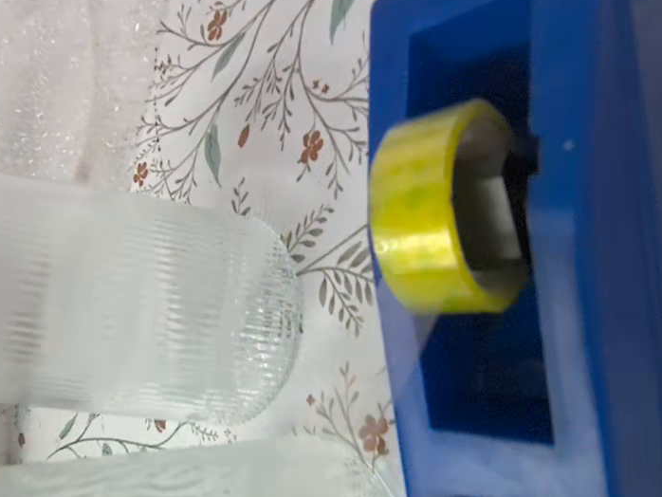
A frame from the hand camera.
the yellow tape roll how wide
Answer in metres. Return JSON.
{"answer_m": 0.027}

